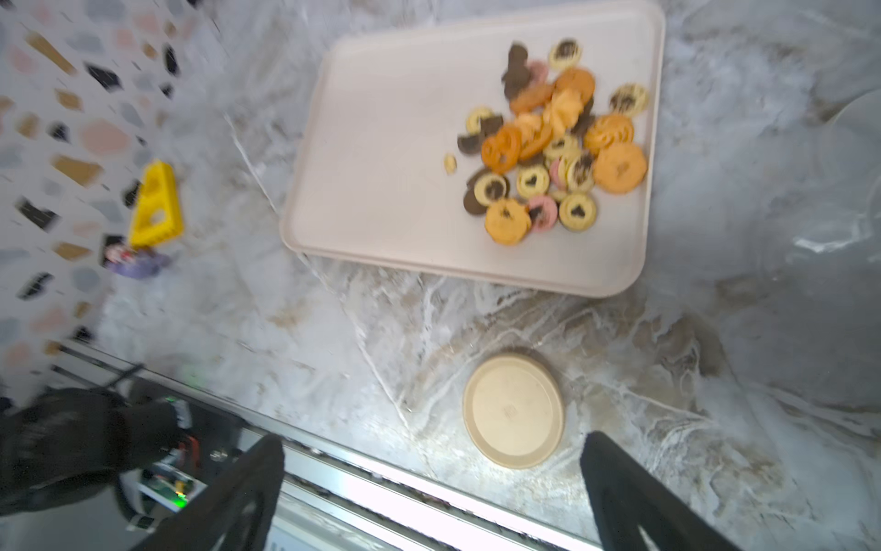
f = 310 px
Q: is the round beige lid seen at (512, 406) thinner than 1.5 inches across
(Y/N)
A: N
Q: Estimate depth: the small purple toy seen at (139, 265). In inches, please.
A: 17.3 inches
